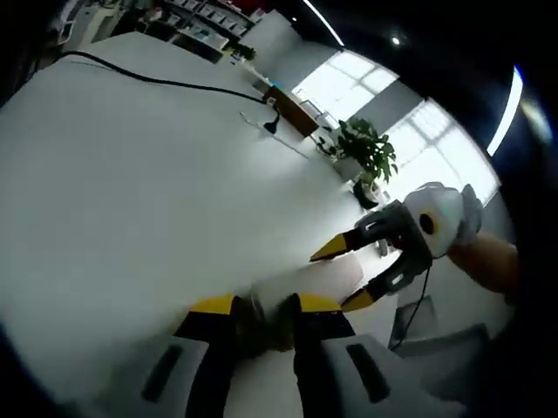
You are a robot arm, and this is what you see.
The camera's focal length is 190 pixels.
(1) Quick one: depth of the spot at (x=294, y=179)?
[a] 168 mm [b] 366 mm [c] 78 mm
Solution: b
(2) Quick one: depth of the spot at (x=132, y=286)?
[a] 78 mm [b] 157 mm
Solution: a
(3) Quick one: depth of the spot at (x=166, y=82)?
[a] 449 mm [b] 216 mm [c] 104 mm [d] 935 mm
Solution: b
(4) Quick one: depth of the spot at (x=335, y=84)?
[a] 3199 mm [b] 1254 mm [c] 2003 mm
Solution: a
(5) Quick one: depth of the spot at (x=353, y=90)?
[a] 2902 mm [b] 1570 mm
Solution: a
